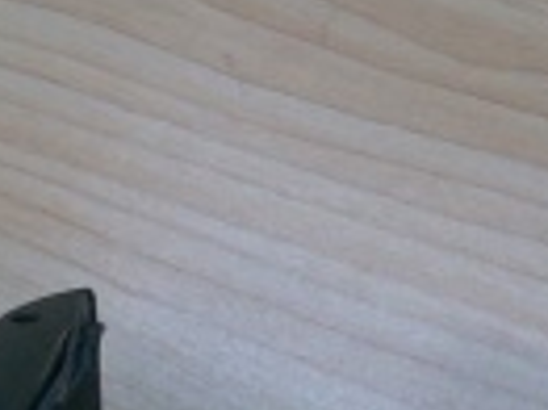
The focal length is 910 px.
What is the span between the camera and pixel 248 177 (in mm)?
143

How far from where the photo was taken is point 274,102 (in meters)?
0.153

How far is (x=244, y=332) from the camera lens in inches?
4.98

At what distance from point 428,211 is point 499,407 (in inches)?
1.32

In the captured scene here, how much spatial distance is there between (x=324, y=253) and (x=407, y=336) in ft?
0.058

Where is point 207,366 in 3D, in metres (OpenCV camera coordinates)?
(-0.009, 0.022, 0.123)

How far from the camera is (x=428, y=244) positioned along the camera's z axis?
0.138 metres

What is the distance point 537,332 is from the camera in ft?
0.426

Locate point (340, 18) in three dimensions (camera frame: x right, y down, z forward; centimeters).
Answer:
(1.2, -3.3, 16.6)

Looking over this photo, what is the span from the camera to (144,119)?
0.149 m

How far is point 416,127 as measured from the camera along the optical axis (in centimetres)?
15.2

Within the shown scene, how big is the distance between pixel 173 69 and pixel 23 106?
0.084ft

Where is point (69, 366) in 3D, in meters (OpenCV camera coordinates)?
(-0.018, 0.014, 0.079)

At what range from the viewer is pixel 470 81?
15.9 cm

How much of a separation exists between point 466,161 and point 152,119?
0.051 meters

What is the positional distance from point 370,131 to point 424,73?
0.057ft

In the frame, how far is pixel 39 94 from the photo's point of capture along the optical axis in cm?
15.0
